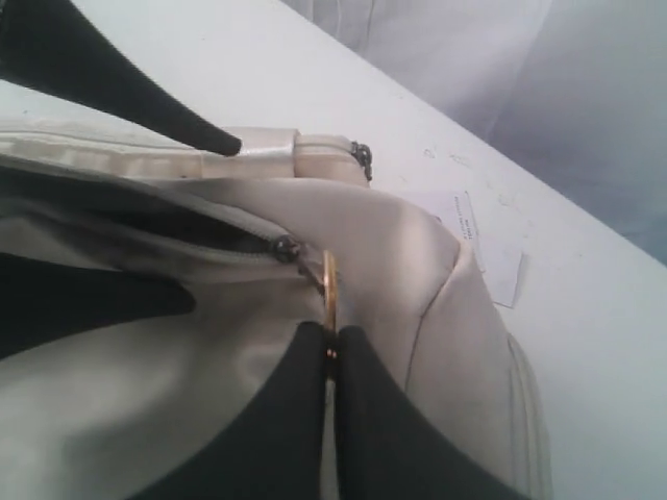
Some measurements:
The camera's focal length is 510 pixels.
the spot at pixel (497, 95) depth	49.4 cm.
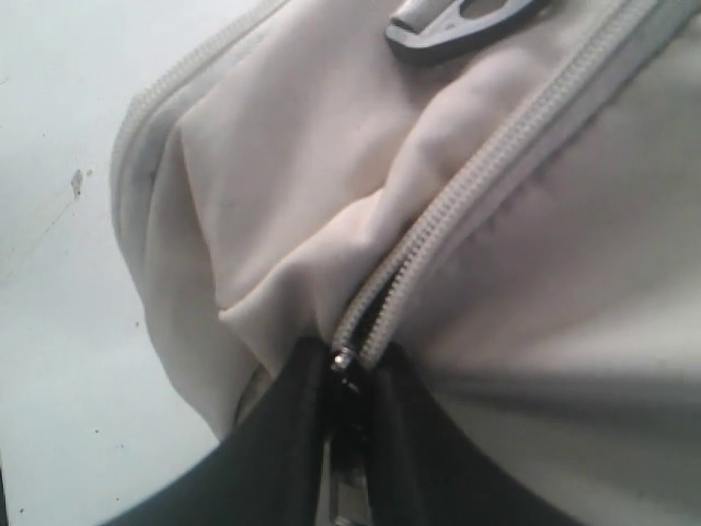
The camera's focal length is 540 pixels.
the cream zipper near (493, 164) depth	11.5 cm.
